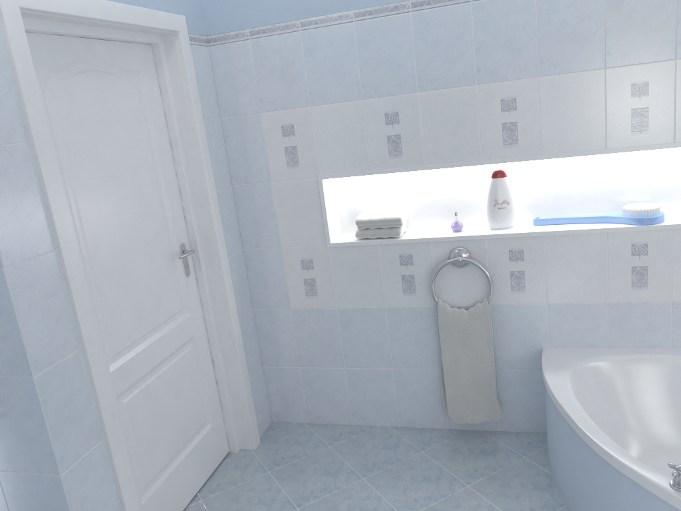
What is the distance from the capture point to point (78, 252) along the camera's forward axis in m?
2.08

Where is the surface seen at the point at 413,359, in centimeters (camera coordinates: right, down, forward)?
(36, 52, 296)

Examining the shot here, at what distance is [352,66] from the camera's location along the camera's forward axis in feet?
8.68

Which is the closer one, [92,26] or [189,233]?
[92,26]

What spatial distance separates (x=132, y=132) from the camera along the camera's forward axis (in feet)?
7.92

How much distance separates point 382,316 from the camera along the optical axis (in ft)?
9.65

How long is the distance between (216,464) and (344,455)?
64 cm

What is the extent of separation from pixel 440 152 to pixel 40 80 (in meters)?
1.60

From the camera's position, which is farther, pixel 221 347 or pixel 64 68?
pixel 221 347

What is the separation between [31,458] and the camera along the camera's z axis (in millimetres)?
1829

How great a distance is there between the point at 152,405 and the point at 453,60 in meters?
1.93

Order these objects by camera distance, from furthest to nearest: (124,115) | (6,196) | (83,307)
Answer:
(124,115)
(83,307)
(6,196)

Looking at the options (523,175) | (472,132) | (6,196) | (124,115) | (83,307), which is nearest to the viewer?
(6,196)

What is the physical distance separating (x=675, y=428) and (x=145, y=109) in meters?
2.62

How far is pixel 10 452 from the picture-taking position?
1848 millimetres

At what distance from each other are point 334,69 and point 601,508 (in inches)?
81.0

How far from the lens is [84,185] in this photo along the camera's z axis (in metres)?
2.14

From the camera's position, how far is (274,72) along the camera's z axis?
275 cm

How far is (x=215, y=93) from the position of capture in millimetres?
2854

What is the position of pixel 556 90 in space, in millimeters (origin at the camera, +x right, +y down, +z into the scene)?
(897, -685, 2443)

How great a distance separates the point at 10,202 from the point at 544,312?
2.18 m

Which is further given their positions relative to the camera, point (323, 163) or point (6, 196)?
point (323, 163)

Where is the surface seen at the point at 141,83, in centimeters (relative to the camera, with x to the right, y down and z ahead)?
(-84, -73, 249)
